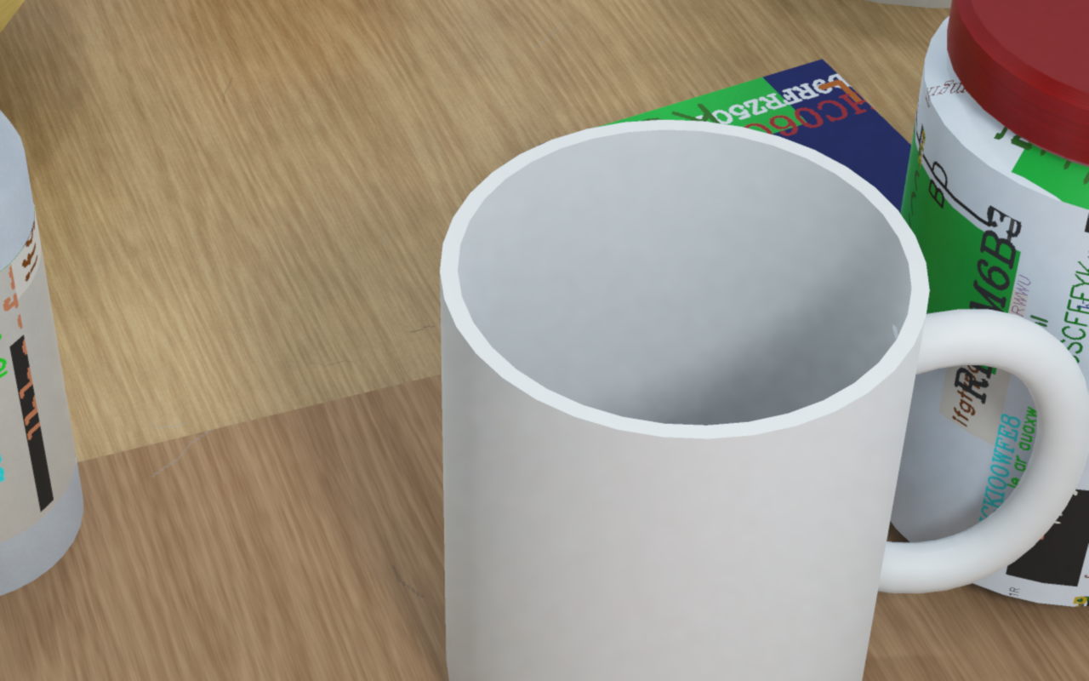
How far do you reckon the mug at pixel (702, 334) is from pixel (972, 389)?

5.4cm.

please estimate depth for pixel (477, 499)

40.0cm.

Next, the distance between pixel (1002, 94) and pixel (477, 499).

11.7cm.

